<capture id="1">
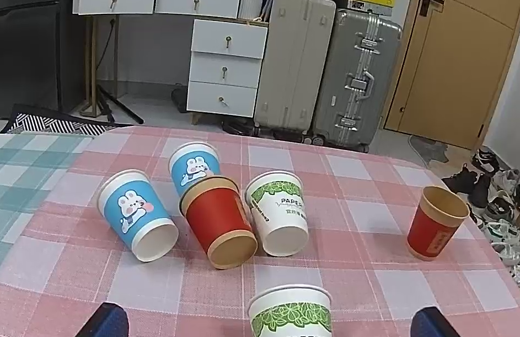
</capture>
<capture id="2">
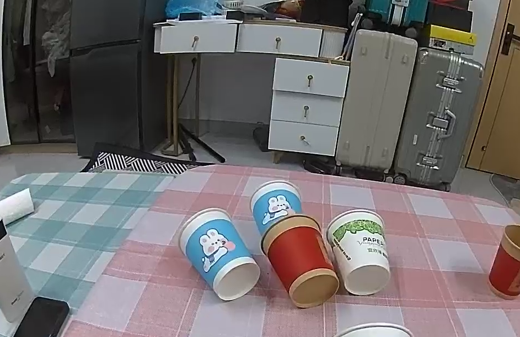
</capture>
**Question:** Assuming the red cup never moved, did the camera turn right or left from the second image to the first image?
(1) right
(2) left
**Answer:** 1

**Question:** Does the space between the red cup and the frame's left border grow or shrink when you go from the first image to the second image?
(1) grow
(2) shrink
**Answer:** 1

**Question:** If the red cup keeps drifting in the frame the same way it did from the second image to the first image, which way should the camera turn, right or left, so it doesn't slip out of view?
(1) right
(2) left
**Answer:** 2

